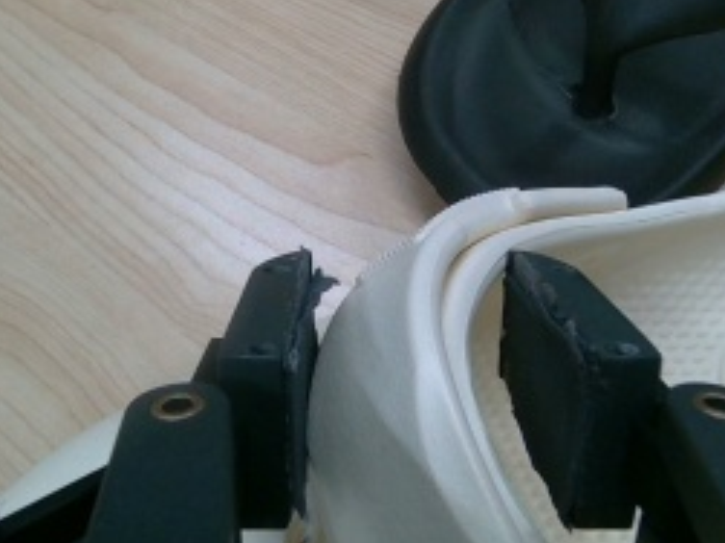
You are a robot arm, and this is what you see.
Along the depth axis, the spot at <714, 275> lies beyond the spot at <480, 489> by 0.081 m.
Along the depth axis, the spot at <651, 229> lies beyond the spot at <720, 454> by 0.068 m.
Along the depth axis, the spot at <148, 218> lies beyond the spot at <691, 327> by 0.055 m.
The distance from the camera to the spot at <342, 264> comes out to 0.199 m.
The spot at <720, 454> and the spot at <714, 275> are 0.106 m apart.
